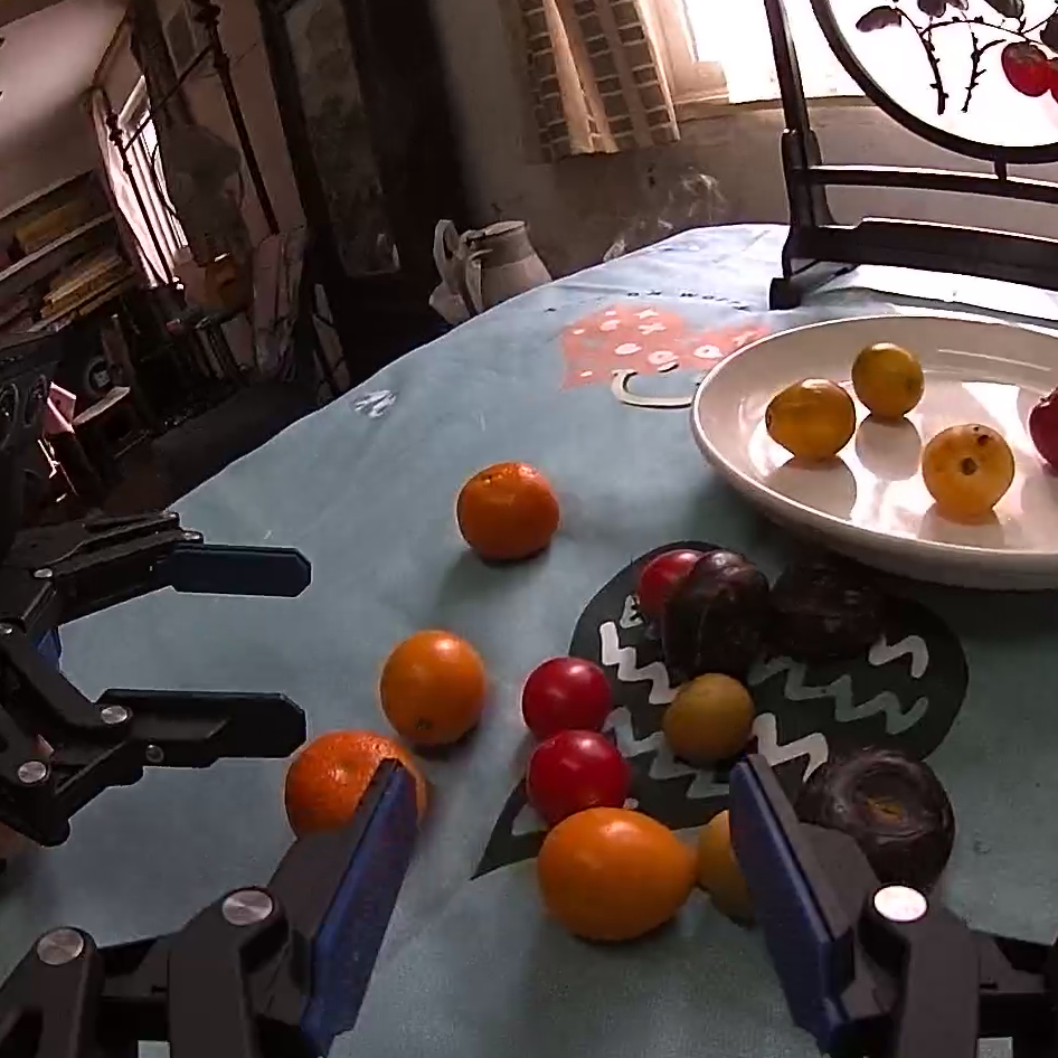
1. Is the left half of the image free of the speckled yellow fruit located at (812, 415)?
yes
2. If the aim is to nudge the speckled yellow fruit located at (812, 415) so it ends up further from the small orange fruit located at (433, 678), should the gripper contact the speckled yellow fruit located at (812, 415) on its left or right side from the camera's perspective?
left
